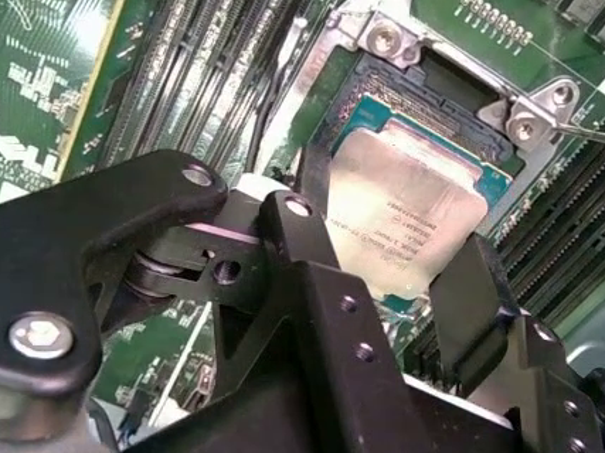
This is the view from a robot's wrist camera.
### What's nearer the camera in this picture, point (x=12, y=416) or the cpu at (x=410, y=198)?
Options: point (x=12, y=416) | the cpu at (x=410, y=198)
point (x=12, y=416)

### Compute the depth of point (x=374, y=406) in camera coordinates.
Options: 68 mm | 38 mm | 21 mm
68 mm

### Can you measure the cpu at (x=410, y=198) to point (x=180, y=241)?
Options: 94 mm | 66 mm
66 mm

### In this picture, how far from the camera is point (x=180, y=241)?
Options: 101 mm | 70 mm
101 mm

### Seen from the camera, which is farther off, point (x=305, y=7) or point (x=595, y=348)?
Options: point (x=305, y=7) | point (x=595, y=348)
point (x=595, y=348)

### How much distance separates the camera from point (x=21, y=4)?
Options: 155 mm | 77 mm | 39 mm
155 mm

### What depth would a depth sensor at the camera report for point (x=153, y=84)?
Options: 74 mm | 159 mm
159 mm

### Please determine how far apart point (x=12, y=416) and point (x=595, y=348) are.
Options: 264 mm | 181 mm | 124 mm
181 mm

